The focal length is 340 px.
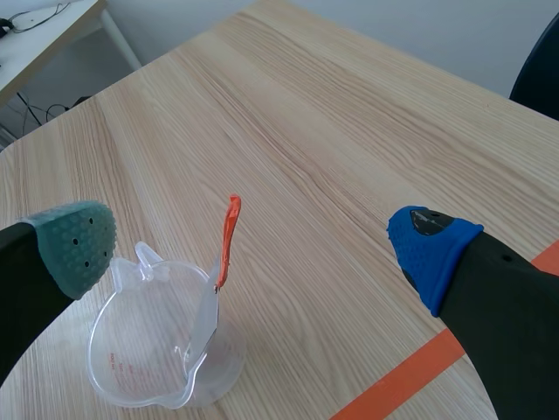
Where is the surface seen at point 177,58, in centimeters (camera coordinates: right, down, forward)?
(-19.4, -27.1, 61.3)

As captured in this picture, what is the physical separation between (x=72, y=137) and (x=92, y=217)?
1.804 feet

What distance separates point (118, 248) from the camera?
0.384 meters

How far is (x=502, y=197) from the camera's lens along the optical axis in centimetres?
29.9

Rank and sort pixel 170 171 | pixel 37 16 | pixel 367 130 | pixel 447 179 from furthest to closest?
pixel 37 16, pixel 170 171, pixel 367 130, pixel 447 179

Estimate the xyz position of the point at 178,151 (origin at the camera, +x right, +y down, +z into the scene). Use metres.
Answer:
(-0.143, -0.076, 0.458)

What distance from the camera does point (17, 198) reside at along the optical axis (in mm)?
494

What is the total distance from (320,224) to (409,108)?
181mm

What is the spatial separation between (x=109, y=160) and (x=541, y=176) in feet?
1.699

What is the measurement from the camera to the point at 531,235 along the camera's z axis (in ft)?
0.896

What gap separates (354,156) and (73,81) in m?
1.184

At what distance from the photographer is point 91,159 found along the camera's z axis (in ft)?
1.643

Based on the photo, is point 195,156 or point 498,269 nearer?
point 498,269

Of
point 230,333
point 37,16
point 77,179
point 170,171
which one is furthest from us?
point 37,16

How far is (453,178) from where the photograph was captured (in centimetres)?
32.4

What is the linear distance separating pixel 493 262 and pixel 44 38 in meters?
1.154

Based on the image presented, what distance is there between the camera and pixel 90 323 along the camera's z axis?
1.102ft

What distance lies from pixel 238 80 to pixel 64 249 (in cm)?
48.1

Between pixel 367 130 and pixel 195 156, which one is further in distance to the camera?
pixel 195 156

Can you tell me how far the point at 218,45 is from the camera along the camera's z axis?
1.978ft

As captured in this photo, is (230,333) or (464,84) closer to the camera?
(230,333)

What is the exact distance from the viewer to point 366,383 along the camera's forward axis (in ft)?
0.799

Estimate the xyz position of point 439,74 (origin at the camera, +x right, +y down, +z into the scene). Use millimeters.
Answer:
(189, -163, 414)
